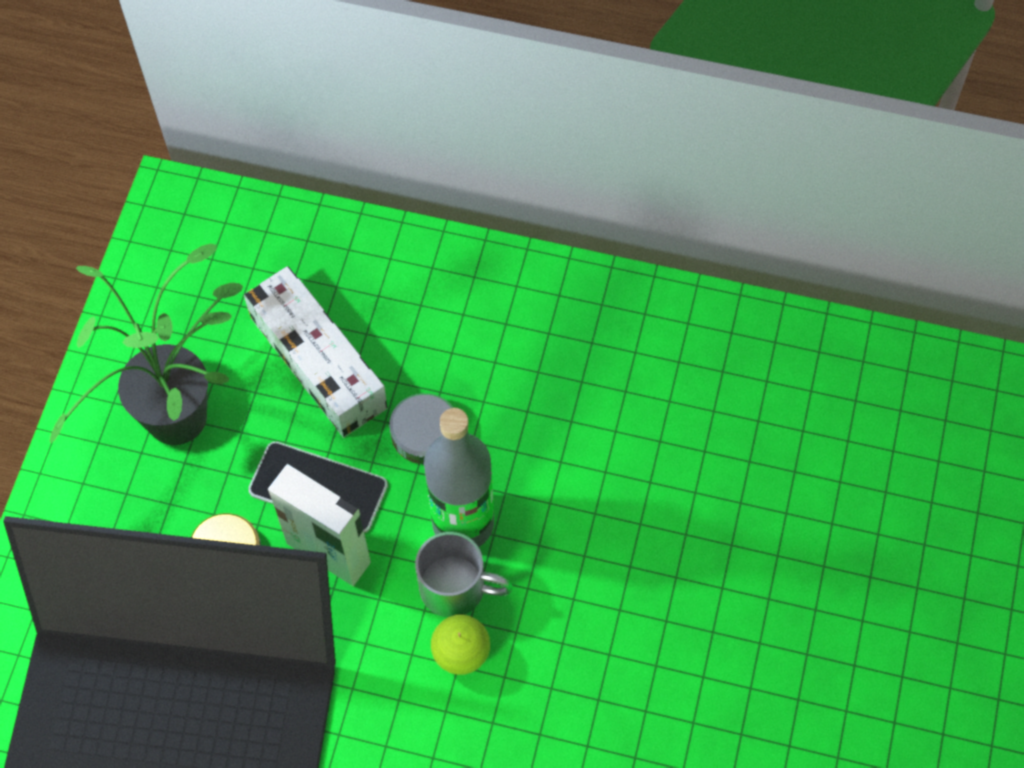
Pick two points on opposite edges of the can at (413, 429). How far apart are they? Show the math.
True size ≈ 8.6 cm
Endpoints: (401, 455), (431, 394)
Size in pixels = sqrt((431 - 401)^2 + (455 - 394)^2) = 68 px
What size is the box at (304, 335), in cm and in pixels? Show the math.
True size ≈ 22.1 cm
Endpoints: (263, 282), (369, 419)
Size in pixels = sqrt((369 - 263)^2 + (419 - 282)^2) = 173 px
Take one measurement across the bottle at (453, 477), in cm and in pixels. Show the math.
True size ≈ 7.3 cm
Endpoints: (426, 479), (491, 475)
Size in pixels = sqrt((491 - 426)^2 + (479 - 475)^2) = 65 px
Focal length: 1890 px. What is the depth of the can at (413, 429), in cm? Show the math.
Distance = focal length * true size / size in pixels = 1890 * 8.6 / 68 = 239.0 cm
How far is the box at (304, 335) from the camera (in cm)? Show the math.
Distance = focal length * true size / size in pixels = 1890 * 22.1 / 173 = 241.4 cm
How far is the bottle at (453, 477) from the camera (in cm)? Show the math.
Distance = focal length * true size / size in pixels = 1890 * 7.3 / 65 = 212.3 cm
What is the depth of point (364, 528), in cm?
229.6
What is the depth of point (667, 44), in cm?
307.0
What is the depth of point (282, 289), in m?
2.371
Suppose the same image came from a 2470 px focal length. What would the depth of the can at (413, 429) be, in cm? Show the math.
Distance = focal length * true size / size in pixels = 2470 * 8.6 / 68 = 312.4 cm
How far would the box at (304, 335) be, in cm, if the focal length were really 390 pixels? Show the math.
Distance = focal length * true size / size in pixels = 390 * 22.1 / 173 = 49.8 cm
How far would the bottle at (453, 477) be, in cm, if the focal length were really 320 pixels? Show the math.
Distance = focal length * true size / size in pixels = 320 * 7.3 / 65 = 35.9 cm
